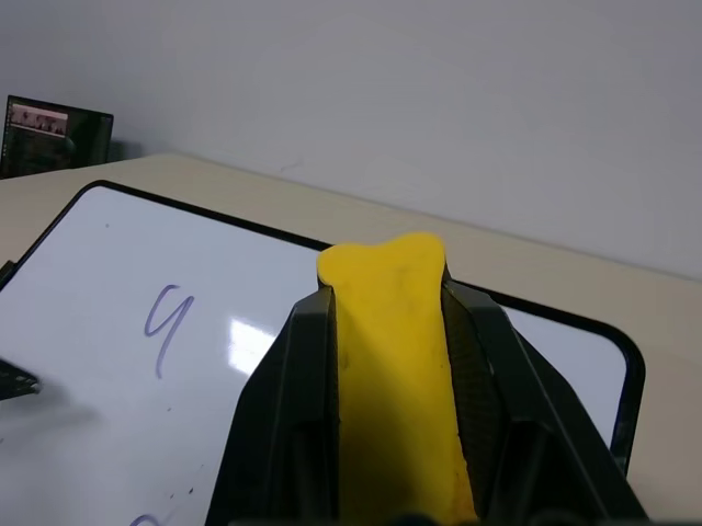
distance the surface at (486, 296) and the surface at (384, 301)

Roughly 2.3 cm in a straight line.

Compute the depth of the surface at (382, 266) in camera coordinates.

It's about 10.6 cm away.

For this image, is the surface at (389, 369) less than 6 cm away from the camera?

No

